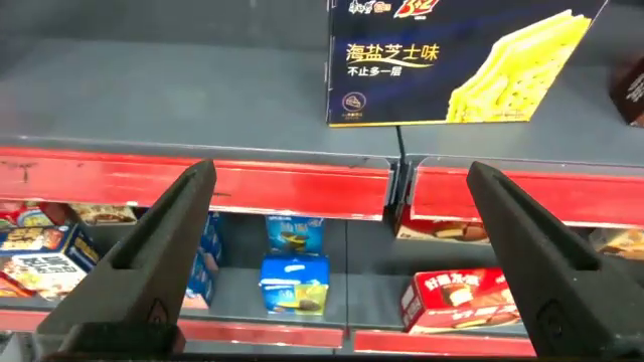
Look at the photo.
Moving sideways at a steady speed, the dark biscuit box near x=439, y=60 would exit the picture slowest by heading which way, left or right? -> left
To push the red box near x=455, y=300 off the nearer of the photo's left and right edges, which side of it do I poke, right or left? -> left
